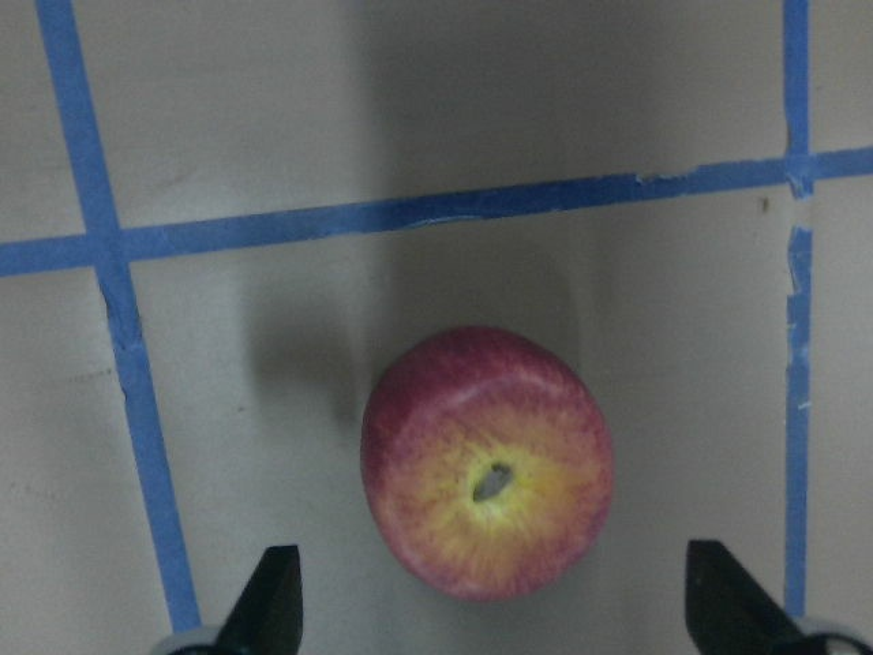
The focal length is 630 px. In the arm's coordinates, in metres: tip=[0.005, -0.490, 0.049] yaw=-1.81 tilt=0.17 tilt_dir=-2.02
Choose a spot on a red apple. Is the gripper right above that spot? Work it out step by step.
Red apple: pixel (486, 463)
Going straight down, the gripper lands at: (480, 538)
Error right in the image ≈ 0.002 m
Error up in the image ≈ 0.020 m
Image right, in the arm's axes = (cos(yaw), sin(yaw)) = (cos(-1.81), sin(-1.81)) = (-0.237, -0.972)
Image up, in the arm's axes = (-sin(yaw), cos(yaw)) = (0.972, -0.237)
Move = error right · image right + error up · image up = 0.002 · (-0.237, -0.972) + 0.020 · (0.972, -0.237) = (0.019, -0.007) m
New position = tip + move = (0.005, -0.490) + (0.019, -0.007) = (0.024, -0.497) m
Length of the move = √(0.019² + (-0.007)²) = 0.02025 m
Lined up (within 0.02 m)? 0.02025 ≥ 0.02, so no
